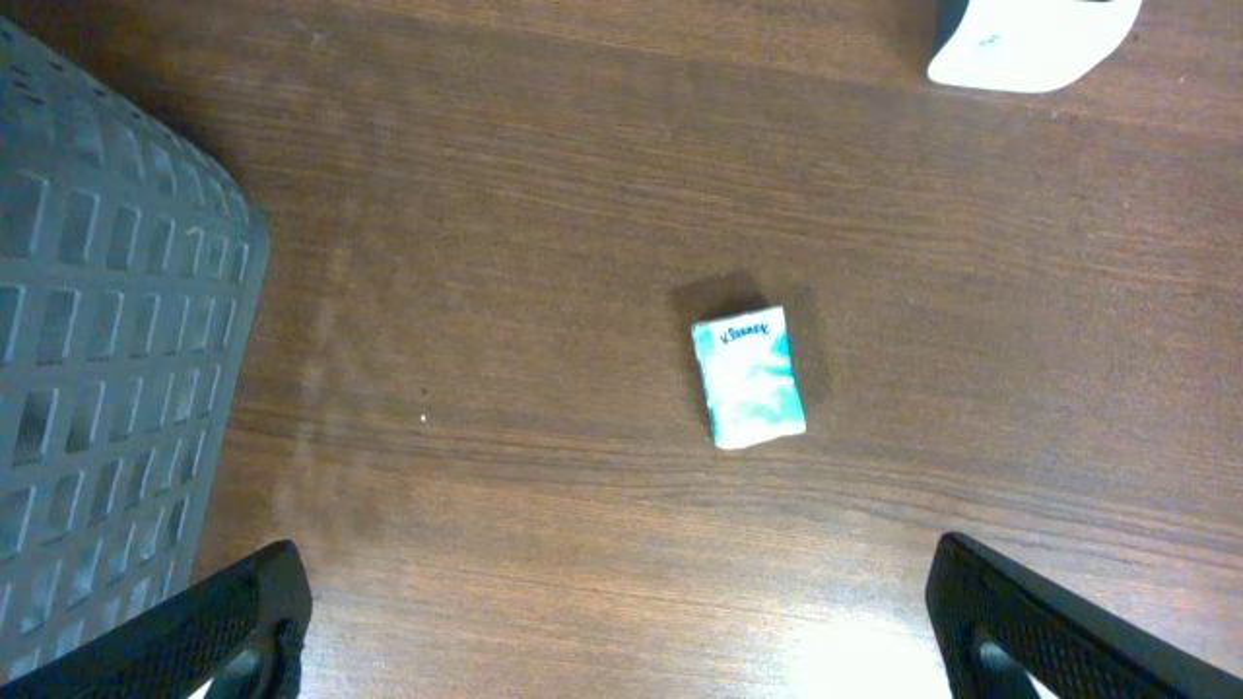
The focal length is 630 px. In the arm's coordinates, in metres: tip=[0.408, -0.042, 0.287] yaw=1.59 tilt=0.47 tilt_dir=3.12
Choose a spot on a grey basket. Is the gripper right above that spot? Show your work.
Grey basket: at (98, 350)
Where the gripper would land: (611, 412)
Offset right in the image ≈ -0.201 m
Offset up in the image ≈ 0.034 m
Image right, in the arm's axes = (cos(yaw), sin(yaw)) = (cos(1.59), sin(1.59)) = (-0.019, 1.000)
Image up, in the arm's axes = (-sin(yaw), cos(yaw)) = (-1.000, -0.019)
Move = offset right · image right + offset up · image up = -0.201 · (-0.019, 1.000) + 0.034 · (-1.000, -0.019) = (-0.030, -0.202) m
New position = tip + move = (0.408, -0.042) + (-0.030, -0.202) = (0.378, -0.244) m
Distance to move = √((-0.030)² + (-0.202)²) = 0.204 m
Lined up (within 0.02 m)? 0.204 ≥ 0.02, so no
